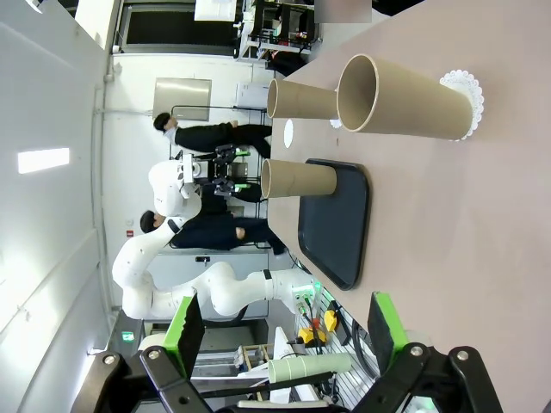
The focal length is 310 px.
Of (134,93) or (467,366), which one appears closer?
(467,366)

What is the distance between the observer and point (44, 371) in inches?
79.10

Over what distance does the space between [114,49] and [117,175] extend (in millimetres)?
1821

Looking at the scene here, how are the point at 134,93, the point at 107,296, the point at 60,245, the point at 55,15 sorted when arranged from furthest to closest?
1. the point at 107,296
2. the point at 134,93
3. the point at 60,245
4. the point at 55,15

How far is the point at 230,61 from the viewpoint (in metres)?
3.94

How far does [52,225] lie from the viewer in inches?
100.64

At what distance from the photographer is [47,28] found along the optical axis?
1.86 metres

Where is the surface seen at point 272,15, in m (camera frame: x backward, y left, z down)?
(-2.686, 0.040, -2.014)

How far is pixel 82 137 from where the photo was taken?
3.15m

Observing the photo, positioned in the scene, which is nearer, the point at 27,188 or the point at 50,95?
the point at 27,188

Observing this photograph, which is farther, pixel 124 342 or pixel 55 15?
pixel 124 342

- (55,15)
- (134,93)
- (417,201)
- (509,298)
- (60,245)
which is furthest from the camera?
(134,93)

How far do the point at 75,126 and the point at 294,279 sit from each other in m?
3.20

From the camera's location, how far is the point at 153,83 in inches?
149.55

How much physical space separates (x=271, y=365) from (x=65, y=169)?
10.246ft

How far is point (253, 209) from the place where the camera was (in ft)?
15.66

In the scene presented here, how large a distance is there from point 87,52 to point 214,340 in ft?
14.81

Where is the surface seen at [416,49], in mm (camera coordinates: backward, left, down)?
(-406, -220, -260)

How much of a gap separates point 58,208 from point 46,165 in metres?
0.53

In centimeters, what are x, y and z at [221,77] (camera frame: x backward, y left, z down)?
(-398.7, 76.0, -190.0)

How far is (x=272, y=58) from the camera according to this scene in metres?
3.13

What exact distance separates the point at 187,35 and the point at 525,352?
15.350ft

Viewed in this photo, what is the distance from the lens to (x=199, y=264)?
446.6cm
